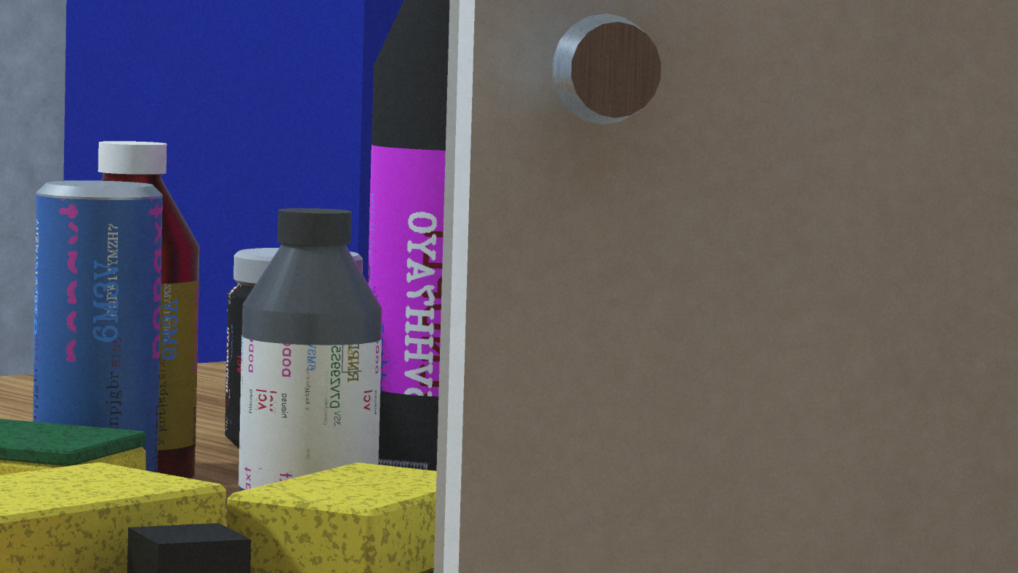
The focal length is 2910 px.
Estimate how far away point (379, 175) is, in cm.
131.0
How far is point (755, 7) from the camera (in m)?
0.765
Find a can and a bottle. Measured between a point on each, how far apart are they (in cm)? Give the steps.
Can: pixel (98, 307), depth ≈ 121.3 cm
Bottle: pixel (309, 355), depth ≈ 116.6 cm
Offset in the image plane ≈ 9.3 cm
Depth offset = 121.3 - 116.6 = 4.7 cm
Distance = √(offset in the image plane² + depth offset²) = √(9.3² + 4.7²) = 10.4 cm
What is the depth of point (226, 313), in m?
3.735
